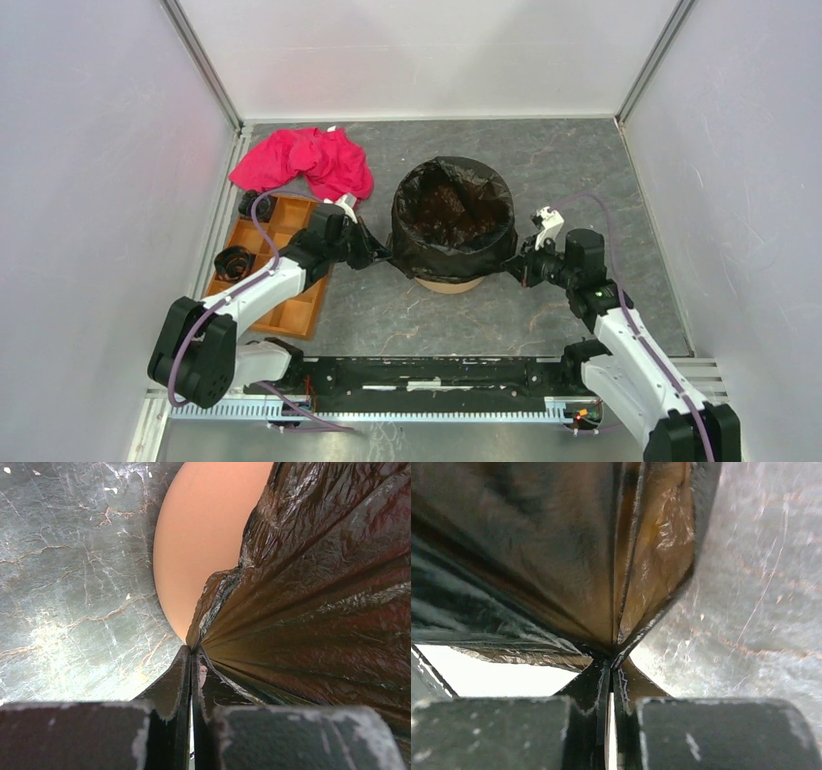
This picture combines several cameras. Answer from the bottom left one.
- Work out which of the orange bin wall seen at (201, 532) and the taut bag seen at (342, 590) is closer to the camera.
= taut bag
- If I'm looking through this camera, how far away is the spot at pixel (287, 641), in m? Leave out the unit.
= 0.119
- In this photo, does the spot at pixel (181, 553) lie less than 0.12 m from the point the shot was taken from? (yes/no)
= No.
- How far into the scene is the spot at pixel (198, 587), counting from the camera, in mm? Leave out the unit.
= 178
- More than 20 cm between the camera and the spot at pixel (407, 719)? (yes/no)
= No.
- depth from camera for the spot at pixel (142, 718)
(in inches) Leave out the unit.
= 1.3
